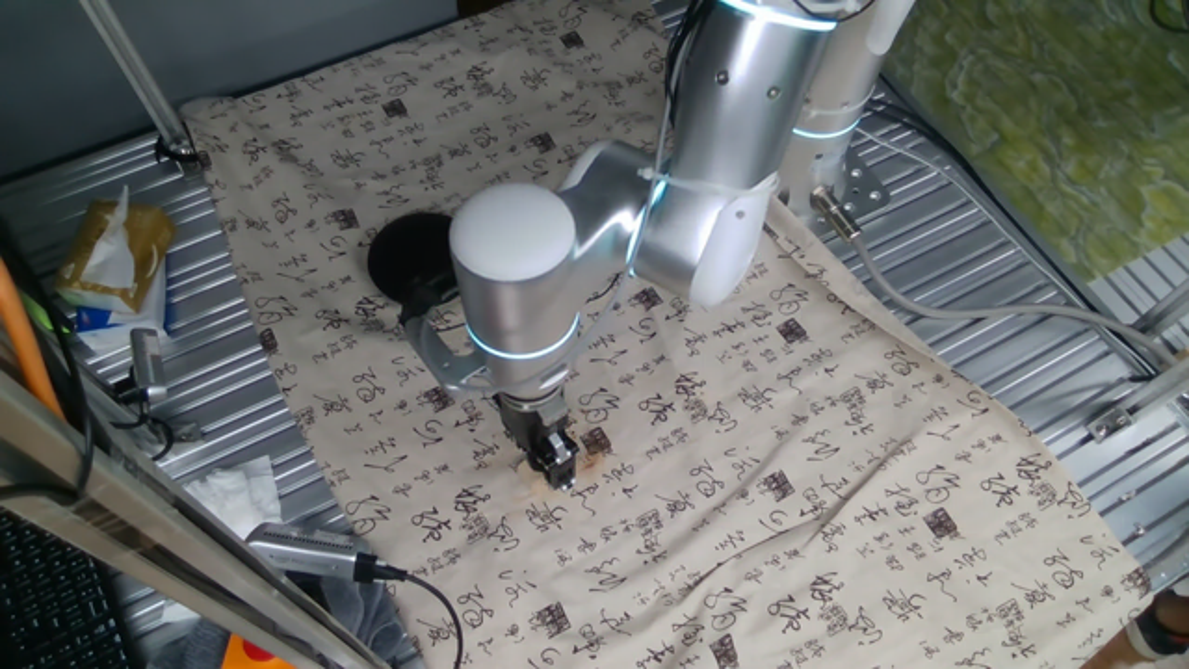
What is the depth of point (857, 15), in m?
0.911
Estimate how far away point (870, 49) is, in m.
0.954
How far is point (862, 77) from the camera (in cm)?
99.7
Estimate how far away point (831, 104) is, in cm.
103.1
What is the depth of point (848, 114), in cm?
105.2
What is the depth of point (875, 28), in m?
0.918
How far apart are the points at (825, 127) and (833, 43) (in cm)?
12.7
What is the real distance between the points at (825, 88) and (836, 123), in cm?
6.6
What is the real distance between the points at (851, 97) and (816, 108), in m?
0.042
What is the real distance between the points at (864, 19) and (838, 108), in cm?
14.1
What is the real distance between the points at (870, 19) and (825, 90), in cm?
11.6
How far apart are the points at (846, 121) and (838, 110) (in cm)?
3.1
